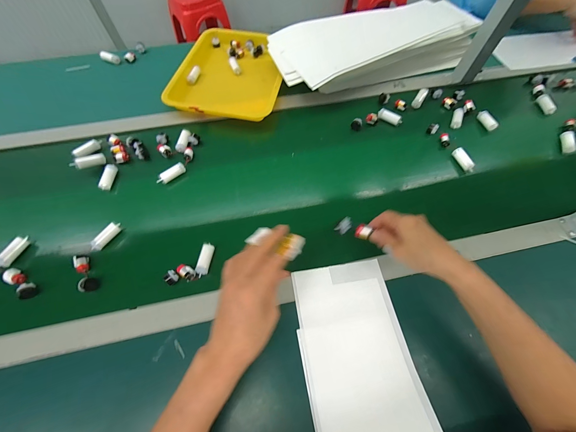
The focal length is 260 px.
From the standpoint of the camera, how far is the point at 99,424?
341 mm

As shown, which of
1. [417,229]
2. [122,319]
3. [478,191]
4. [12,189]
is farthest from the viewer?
[478,191]

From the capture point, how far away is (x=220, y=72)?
683mm

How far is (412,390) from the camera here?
1.133ft

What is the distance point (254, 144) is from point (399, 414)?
532 mm

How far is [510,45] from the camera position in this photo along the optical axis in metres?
0.898

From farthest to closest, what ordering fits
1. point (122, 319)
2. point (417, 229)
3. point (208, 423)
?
point (122, 319) → point (417, 229) → point (208, 423)

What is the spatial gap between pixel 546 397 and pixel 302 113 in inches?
24.04

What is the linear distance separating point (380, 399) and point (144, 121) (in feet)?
2.308

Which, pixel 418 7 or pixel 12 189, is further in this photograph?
pixel 418 7

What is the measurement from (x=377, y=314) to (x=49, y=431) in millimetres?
470

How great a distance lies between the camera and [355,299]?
0.414 meters

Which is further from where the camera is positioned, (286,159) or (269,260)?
(286,159)

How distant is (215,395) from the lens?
0.848 feet

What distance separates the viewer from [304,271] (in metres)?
0.433

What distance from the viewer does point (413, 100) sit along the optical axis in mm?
627

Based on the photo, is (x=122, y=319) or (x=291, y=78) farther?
(x=291, y=78)

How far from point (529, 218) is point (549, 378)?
465mm

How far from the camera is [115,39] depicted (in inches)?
72.87

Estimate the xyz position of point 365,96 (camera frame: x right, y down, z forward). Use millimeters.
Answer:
(197, -302, 652)

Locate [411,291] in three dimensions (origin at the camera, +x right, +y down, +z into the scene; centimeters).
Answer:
(20.3, 12.4, 42.3)

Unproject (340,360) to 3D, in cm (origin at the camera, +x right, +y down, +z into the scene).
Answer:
(7.5, 20.8, 37.1)

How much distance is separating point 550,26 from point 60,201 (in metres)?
1.424
